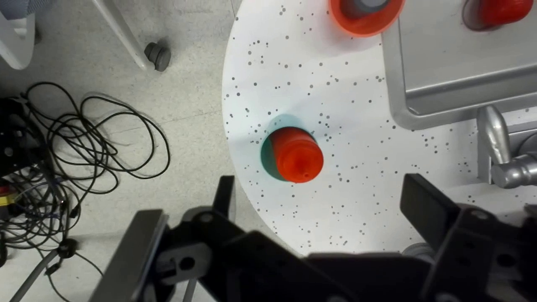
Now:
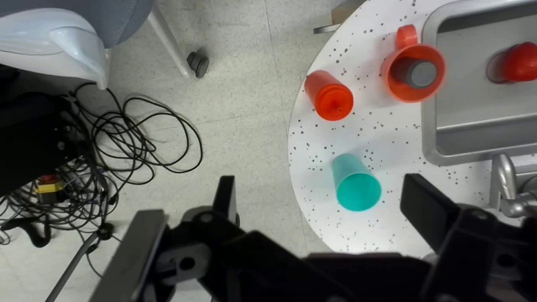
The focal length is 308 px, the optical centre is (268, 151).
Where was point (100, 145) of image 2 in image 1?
[58, 151]
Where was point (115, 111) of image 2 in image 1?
[72, 112]
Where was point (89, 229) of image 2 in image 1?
[50, 246]
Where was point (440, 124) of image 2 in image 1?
[410, 85]
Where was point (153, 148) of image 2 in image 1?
[115, 152]
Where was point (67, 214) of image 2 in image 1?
[24, 231]
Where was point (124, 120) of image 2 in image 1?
[82, 122]
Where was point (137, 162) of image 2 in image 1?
[99, 169]
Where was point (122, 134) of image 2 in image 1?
[80, 138]
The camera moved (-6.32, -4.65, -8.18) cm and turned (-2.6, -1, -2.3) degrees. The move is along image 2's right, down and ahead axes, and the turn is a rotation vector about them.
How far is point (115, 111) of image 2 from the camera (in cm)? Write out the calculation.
Match in image 1: (72, 112)
Lens distortion: small
Corrected for the turn = (72, 112) rotated by (2.6, 1, 2.3) degrees = (80, 90)
Disparity in x = 80 − 115 = -35 px
Pixels from centre = 80 − 268 = -188 px
Depth = (focal length × move right − pixels from centre × move ahead) / disparity = (308 × (-6.32) − (-188) × (-8.18)) / (-35) = (-1946.56 − 1537.84) / (-35) = -3484.4 / (-35) = 99.6 cm
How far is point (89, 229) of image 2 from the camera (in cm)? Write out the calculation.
Match in image 1: (50, 246)
Lens distortion: small
Corrected for the turn = (50, 246) rotated by (2.6, 1, 2.3) degrees = (57, 221)
Disparity in x = 57 − 89 = -32 px
Pixels from centre = 57 − 268 = -211 px
Depth = (focal length × move right − pixels from centre × move ahead) / disparity = (308 × (-6.32) − (-211) × (-8.18)) / (-32) = (-1946.56 − 1725.98) / (-32) = -3672.54 / (-32) = 114.8 cm
